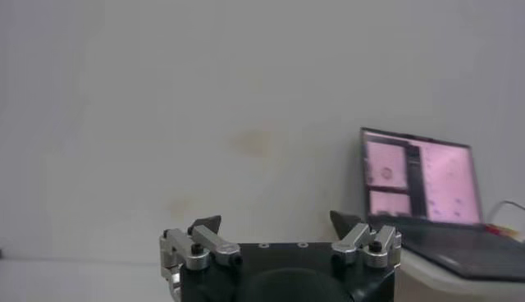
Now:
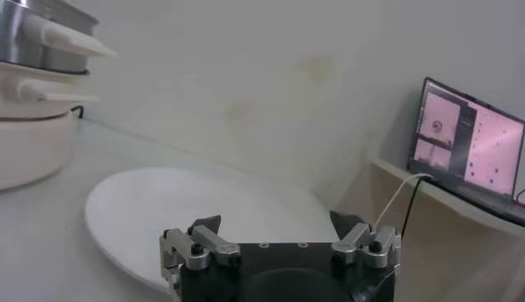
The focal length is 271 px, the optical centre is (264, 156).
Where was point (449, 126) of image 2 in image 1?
[399, 170]
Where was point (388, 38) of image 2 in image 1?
[315, 100]
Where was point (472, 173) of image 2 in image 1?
[436, 211]
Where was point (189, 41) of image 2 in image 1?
[115, 149]
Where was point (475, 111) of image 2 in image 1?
[418, 147]
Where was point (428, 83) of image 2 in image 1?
[365, 133]
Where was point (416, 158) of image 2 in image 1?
[374, 212]
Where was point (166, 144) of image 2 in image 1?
[108, 261]
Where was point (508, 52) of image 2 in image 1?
[428, 88]
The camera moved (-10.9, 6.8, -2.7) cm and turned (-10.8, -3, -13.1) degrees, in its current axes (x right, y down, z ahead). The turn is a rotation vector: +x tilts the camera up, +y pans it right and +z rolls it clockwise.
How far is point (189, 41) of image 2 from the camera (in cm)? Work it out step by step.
Match in image 1: (115, 149)
Lens distortion: small
Without the rotation = (115, 149) rotated by (10.8, 3, 13.1) degrees = (139, 66)
Disparity in x = 139 − 189 = -50 px
Pixels from centre = 139 − 264 = -125 px
Depth = (focal length × move right − pixels from centre × move ahead) ÷ disparity = (271 × (-10.9) − (-125) × (-2.7)) ÷ (-50) = (-2953.9 − 337.5) ÷ (-50) = -3291.4 ÷ (-50) = 65.8 cm
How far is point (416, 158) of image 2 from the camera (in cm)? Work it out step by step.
Match in image 1: (374, 212)
Lens distortion: small
Without the rotation = (374, 212) rotated by (10.8, 3, 13.1) degrees = (377, 186)
Disparity in x = 377 − 416 = -39 px
Pixels from centre = 377 − 264 = 113 px
Depth = (focal length × move right − pixels from centre × move ahead) ÷ disparity = (271 × (-10.9) − 113 × (-2.7)) ÷ (-39) = (-2953.9 − (-305.1)) ÷ (-39) = -2648.8 ÷ (-39) = 67.9 cm
